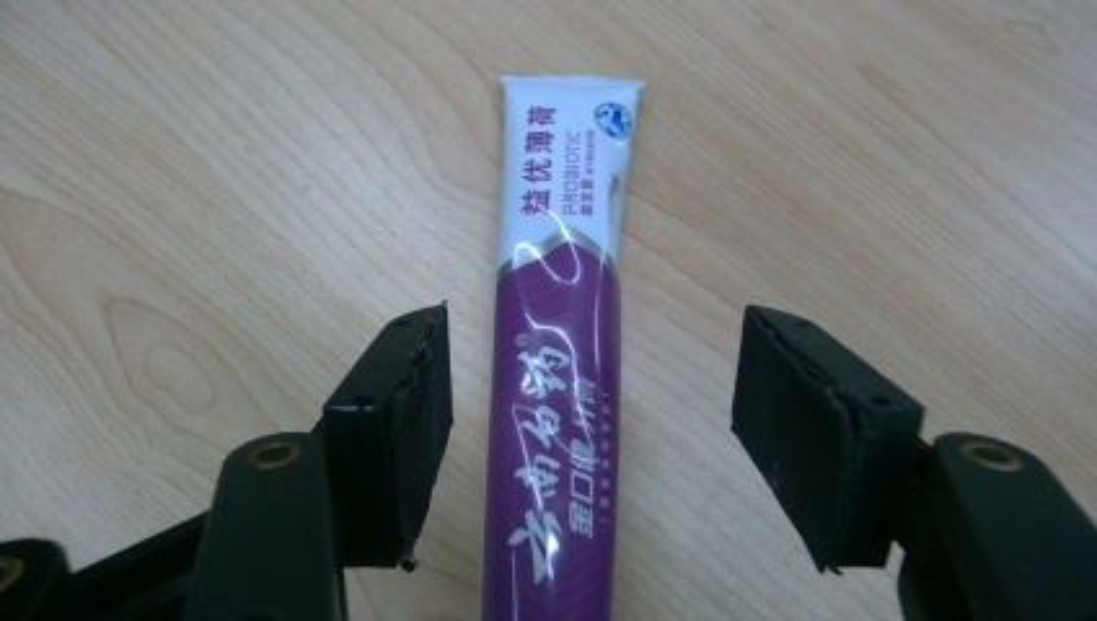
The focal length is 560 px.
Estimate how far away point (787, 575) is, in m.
0.150
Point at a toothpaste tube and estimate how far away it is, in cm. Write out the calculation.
Pixel: (562, 389)
Opposite edges: (494, 346), (618, 351)
Size in the image = sqrt((618 - 494)^2 + (351 - 346)^2) = 124 px
True size ≈ 3.2 cm
Depth = focal length * true size / size in the image = 560 * 3.2 / 124 = 14.5 cm
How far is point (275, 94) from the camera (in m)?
0.182
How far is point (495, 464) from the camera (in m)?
0.135
